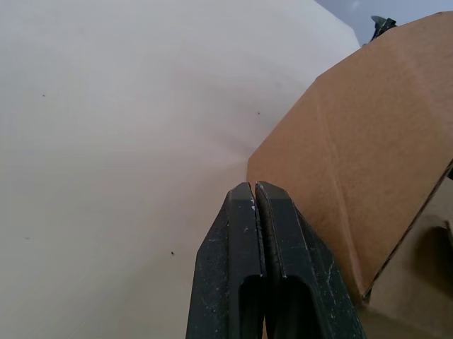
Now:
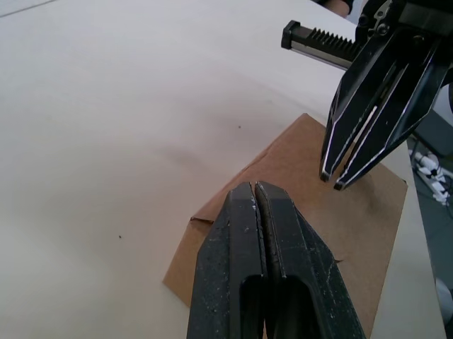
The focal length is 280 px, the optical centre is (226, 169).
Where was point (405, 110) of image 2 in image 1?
moved
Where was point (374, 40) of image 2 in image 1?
moved
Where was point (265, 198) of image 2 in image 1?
on the gripper
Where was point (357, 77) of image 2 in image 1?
moved
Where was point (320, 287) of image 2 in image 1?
on the gripper
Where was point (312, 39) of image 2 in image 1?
moved
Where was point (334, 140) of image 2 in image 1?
moved
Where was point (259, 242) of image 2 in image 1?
on the gripper
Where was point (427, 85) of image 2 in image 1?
moved
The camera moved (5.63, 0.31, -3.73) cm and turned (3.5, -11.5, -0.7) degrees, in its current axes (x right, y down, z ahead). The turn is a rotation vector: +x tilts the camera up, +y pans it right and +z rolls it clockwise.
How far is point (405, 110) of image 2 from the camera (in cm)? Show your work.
In image 1: it moved, so can't triangulate
Depth by eye: about 9.9 cm
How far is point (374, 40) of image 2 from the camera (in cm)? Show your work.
In image 1: it moved, so can't triangulate
Depth by eye: about 11.7 cm
